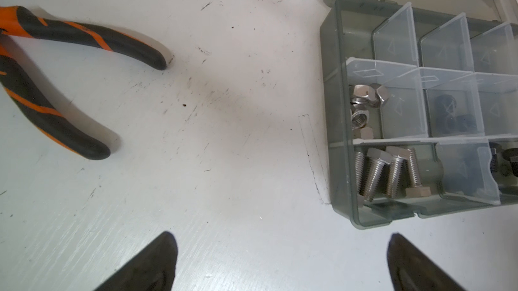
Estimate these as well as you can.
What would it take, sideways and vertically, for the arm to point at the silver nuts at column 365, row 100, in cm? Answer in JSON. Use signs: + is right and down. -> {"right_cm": 8, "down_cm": -1}
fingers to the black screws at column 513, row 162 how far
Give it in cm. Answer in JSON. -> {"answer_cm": 35}
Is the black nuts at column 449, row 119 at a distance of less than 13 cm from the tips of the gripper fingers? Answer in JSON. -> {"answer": false}
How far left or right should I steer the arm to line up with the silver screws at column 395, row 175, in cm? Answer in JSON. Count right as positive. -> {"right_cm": 12}
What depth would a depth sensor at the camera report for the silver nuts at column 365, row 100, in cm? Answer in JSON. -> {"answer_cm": 21}
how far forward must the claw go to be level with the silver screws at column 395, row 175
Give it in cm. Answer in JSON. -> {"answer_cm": 11}
